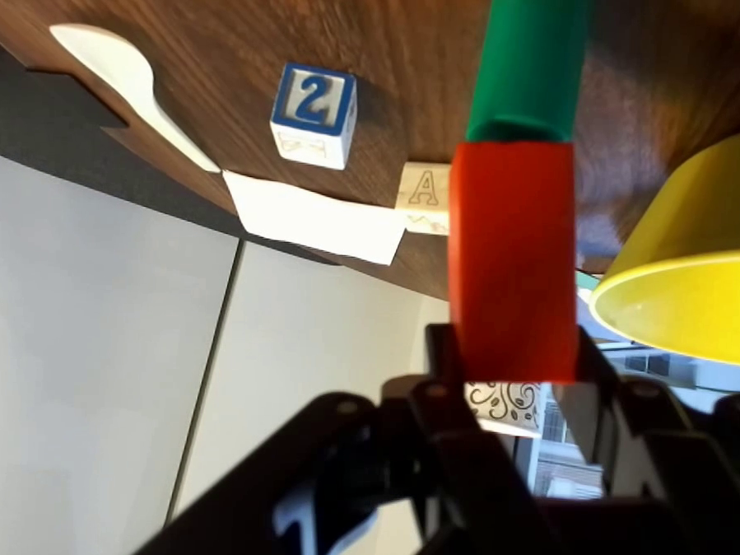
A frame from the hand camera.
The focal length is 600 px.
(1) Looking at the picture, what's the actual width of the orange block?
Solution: 1.2 inches
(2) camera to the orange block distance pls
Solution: 5.8 inches
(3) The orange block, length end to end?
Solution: 2.3 inches
